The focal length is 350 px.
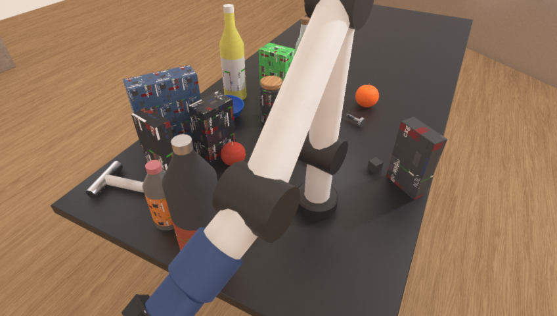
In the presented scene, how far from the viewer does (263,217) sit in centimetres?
40.4

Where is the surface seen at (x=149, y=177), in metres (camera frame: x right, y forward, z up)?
(-0.258, 0.707, -0.039)

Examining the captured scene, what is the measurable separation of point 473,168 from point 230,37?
1866 mm

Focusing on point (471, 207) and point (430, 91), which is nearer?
point (430, 91)

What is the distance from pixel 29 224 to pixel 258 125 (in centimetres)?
154.8

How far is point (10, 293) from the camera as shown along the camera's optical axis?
1.578m

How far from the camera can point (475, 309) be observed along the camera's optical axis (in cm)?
153.9

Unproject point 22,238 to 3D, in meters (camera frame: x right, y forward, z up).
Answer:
(-1.306, 1.807, -0.411)

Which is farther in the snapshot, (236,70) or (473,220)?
(473,220)

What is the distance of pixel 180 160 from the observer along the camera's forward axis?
20.87 inches

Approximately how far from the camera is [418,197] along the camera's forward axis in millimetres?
865

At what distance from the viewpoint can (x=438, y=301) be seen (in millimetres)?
1567

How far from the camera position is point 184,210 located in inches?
22.09

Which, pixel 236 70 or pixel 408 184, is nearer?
pixel 408 184

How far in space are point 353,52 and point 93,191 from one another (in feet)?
3.757

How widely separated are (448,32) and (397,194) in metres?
1.190

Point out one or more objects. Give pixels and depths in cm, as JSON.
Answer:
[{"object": "box", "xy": [154, 136], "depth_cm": 81.4}, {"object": "bottle", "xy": [232, 56], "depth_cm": 109.8}]

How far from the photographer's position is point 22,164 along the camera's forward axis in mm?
2241
